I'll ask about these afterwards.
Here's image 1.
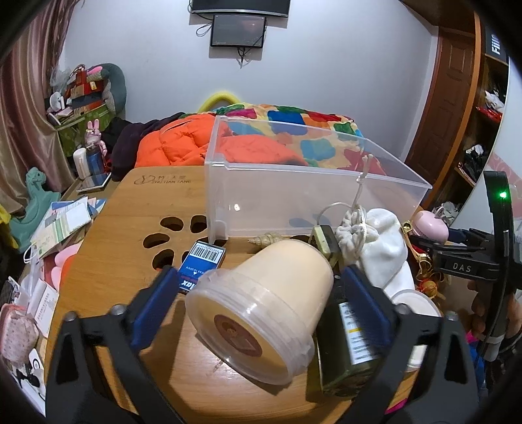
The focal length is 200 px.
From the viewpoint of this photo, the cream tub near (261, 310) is 7 cm away.
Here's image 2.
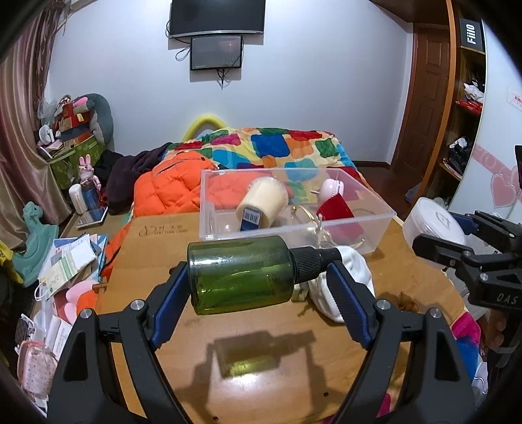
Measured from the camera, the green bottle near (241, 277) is 10 cm away.
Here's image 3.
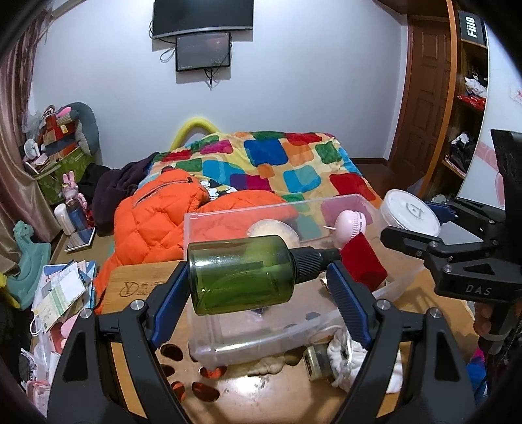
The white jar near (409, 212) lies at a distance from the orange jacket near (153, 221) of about 37 cm.
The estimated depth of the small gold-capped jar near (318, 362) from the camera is 13 cm.
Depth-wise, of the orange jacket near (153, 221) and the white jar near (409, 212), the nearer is the white jar.
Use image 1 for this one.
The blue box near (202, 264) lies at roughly 14 cm from the camera.
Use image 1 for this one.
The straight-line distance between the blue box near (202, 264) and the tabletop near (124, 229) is 10 cm.
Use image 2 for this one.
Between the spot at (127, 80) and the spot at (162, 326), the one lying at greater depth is the spot at (127, 80).
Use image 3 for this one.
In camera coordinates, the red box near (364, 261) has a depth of 22 cm.
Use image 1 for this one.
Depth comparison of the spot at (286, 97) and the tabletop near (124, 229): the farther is the spot at (286, 97).
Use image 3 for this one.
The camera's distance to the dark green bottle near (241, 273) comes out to 10 cm.
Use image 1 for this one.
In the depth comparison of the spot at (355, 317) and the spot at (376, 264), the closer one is the spot at (355, 317).
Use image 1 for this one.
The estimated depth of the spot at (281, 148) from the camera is 29 cm.
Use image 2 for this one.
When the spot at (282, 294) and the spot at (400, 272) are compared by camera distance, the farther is the spot at (400, 272).
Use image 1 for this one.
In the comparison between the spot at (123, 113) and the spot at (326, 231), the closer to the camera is the spot at (326, 231).
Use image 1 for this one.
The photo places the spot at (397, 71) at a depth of 129 cm.
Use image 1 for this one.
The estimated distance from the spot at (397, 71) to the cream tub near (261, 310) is 233 cm.
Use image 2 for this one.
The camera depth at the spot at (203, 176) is 28 cm.
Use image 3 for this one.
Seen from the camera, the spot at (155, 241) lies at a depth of 31 cm.
